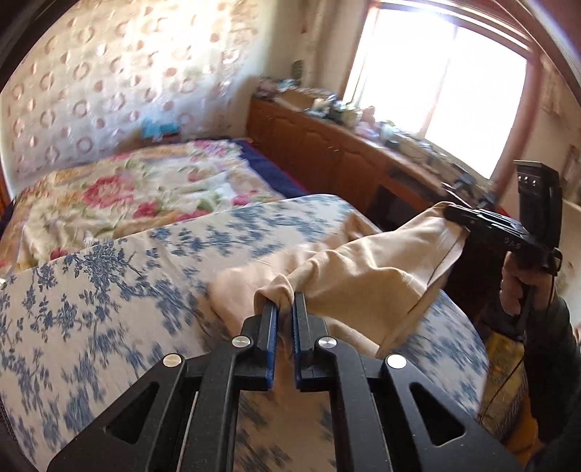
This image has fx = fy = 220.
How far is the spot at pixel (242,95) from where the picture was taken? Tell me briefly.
The distance from the camera to the spot at pixel (242,95) is 172.4 cm.
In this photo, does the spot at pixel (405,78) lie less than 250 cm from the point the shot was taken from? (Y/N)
Y
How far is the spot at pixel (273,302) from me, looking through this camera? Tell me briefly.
From the viewpoint of this photo, the spot at pixel (273,302) is 10.7 cm away.
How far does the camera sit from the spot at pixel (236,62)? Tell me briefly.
Seen from the camera, the spot at pixel (236,62) lies at a depth of 142.9 cm.
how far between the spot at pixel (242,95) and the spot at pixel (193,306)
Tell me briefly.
distance from the spot at pixel (242,95) to the spot at pixel (193,306) is roughly 211.1 cm
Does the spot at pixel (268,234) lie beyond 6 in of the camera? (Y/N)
Y
